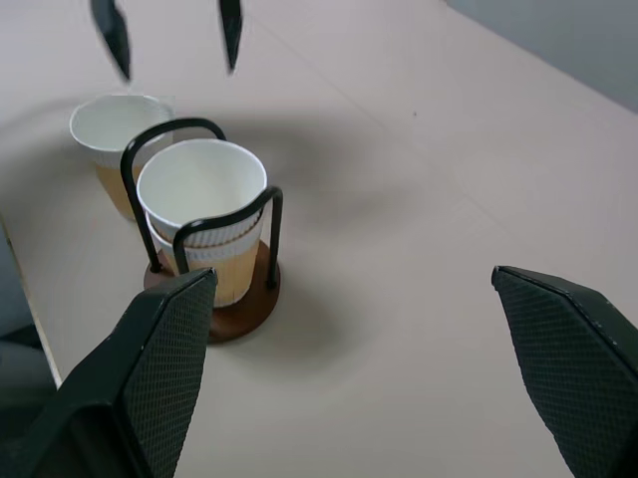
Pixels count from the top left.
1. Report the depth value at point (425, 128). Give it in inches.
about 18.9 inches
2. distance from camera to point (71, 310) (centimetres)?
about 28.4 centimetres
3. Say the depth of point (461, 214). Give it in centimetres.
about 39.3 centimetres
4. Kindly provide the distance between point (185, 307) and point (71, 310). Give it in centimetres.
about 25.5 centimetres
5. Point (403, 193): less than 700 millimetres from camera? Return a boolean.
true
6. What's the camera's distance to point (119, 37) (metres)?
about 0.261 metres
